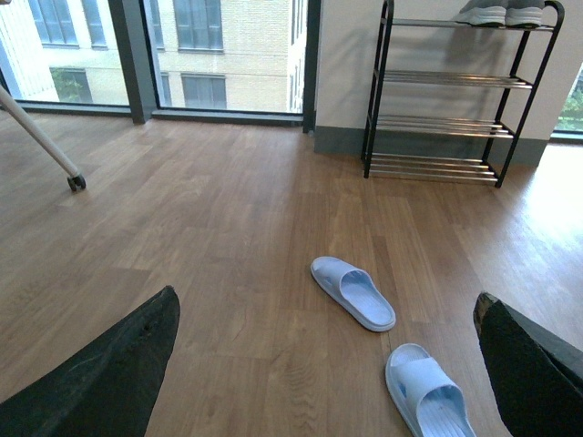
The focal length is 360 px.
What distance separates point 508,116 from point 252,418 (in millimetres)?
1466

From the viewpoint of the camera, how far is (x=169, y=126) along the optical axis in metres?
1.89

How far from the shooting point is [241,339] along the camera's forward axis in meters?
0.71

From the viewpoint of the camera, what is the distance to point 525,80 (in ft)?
4.32

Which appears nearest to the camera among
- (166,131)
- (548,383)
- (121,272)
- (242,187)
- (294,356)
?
(548,383)

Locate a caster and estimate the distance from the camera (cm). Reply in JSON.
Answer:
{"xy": [76, 182], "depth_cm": 124.3}

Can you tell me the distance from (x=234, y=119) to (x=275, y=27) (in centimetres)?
50.9

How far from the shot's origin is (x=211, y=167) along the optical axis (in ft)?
4.67

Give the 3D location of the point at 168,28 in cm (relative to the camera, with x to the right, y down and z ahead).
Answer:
(-66.1, -104.8, 193.7)

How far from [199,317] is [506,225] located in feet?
3.02

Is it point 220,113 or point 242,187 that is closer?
point 242,187

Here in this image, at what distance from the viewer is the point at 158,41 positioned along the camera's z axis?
1.97m

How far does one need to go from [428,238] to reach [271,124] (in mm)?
1168

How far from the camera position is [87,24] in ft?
6.51

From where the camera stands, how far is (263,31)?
187.0 centimetres

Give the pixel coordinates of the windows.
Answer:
(219,55)

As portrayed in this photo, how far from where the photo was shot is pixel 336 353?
2.256 feet

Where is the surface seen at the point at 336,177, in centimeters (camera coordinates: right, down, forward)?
(16.9, -17.0, 135.5)

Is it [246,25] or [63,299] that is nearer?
[63,299]
